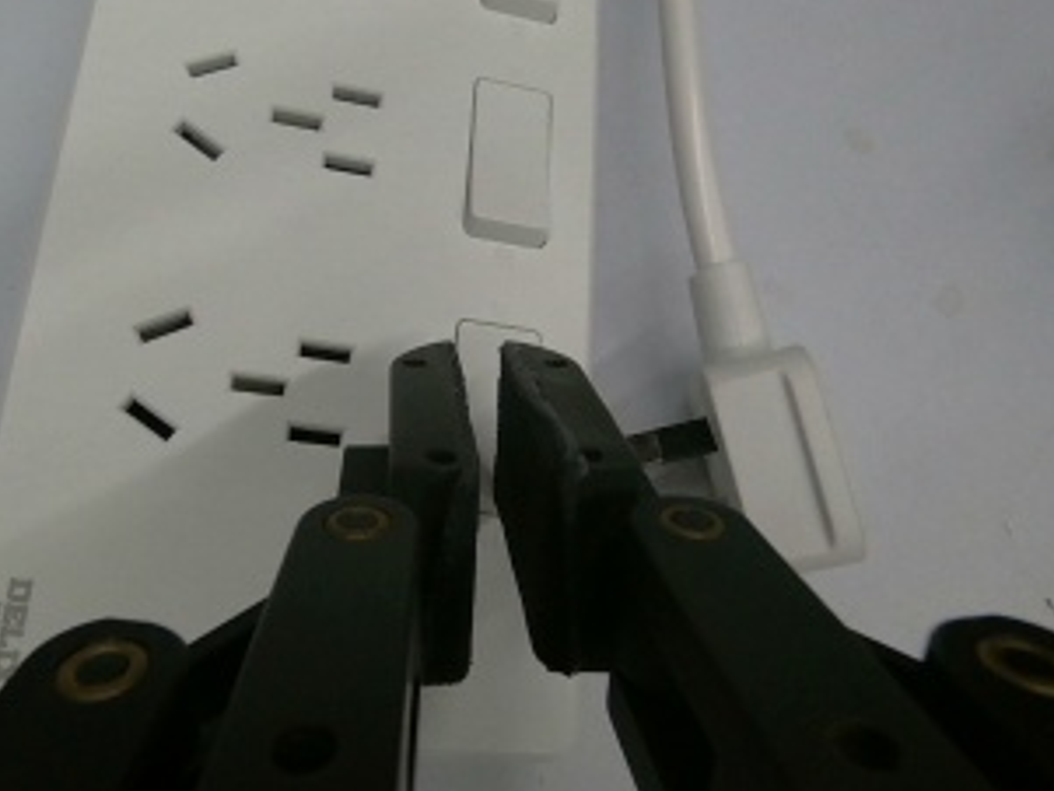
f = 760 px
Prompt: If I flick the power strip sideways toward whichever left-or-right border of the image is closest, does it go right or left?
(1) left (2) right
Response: 1

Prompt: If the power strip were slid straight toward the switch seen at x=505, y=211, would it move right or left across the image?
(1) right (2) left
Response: 1

